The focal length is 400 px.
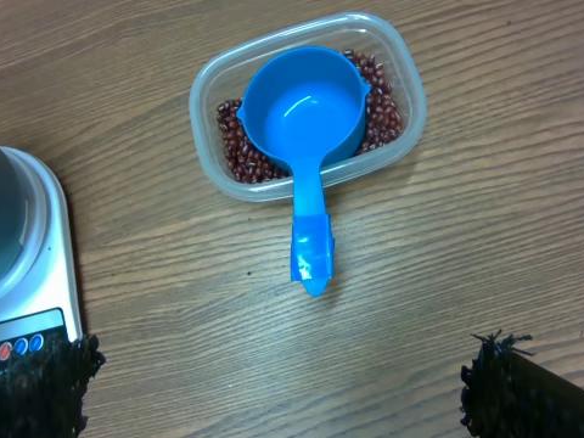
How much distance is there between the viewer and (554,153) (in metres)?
0.317

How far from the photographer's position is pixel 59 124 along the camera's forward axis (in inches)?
14.80

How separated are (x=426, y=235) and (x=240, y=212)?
154 mm

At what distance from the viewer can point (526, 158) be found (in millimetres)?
319

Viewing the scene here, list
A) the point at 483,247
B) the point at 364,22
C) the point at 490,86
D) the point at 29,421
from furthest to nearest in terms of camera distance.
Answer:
1. the point at 490,86
2. the point at 483,247
3. the point at 364,22
4. the point at 29,421

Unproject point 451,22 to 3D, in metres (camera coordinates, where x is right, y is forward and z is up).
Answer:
(0.142, 0.349, 0.174)

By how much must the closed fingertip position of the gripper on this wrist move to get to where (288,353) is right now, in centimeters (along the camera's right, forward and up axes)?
(0.0, 21.6, -7.1)

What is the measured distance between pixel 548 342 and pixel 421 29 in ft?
0.905

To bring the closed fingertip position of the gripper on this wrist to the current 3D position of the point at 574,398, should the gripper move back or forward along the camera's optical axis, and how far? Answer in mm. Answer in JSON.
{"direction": "back", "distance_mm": 28}

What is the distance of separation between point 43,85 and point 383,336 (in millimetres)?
400

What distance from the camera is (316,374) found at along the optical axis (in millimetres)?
305

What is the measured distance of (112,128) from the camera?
36.8 cm

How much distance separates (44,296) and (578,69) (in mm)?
480

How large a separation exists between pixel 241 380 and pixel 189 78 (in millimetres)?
273

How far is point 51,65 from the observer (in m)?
0.391

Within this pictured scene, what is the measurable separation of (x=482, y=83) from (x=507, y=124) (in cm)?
4.2

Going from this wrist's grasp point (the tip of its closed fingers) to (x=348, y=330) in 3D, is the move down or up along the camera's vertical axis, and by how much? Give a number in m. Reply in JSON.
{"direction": "down", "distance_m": 0.052}

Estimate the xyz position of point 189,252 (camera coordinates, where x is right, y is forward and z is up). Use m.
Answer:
(-0.088, 0.336, -0.029)

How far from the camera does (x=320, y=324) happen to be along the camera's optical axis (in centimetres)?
31.2

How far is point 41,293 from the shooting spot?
1.051 feet

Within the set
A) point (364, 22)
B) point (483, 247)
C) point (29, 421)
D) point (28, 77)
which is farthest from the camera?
point (28, 77)

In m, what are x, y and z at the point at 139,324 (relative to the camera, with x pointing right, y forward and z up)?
(-0.128, 0.329, -0.089)

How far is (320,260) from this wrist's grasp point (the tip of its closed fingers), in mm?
145

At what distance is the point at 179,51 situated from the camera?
0.376 meters

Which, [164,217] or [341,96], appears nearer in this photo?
[341,96]

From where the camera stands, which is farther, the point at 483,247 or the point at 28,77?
the point at 28,77

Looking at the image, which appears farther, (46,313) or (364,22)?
(46,313)
